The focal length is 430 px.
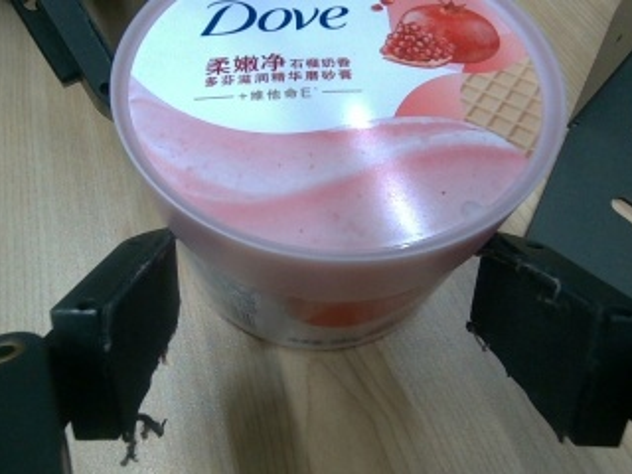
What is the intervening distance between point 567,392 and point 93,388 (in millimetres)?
74

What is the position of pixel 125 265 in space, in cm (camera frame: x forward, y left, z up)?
(7.3, 3.3, -0.5)

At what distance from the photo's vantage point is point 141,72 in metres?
0.076

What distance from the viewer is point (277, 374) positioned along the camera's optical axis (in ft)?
0.423

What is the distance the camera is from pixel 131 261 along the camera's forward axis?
0.242 feet

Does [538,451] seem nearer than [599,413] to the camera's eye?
No

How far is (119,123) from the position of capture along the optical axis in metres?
0.071

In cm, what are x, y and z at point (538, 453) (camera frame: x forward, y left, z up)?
(12.5, -6.2, -6.1)

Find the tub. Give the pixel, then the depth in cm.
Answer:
(340, 127), 7.3 cm

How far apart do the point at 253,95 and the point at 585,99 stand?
15.9 centimetres

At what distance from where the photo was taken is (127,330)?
0.215 ft

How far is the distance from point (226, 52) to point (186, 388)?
0.310 ft

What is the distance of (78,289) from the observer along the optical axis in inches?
2.53

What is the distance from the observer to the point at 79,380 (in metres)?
0.061

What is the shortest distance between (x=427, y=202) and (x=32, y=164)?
0.158 m

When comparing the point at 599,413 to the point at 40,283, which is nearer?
the point at 599,413

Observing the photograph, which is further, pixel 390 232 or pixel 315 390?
pixel 315 390

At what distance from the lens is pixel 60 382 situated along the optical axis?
59 mm
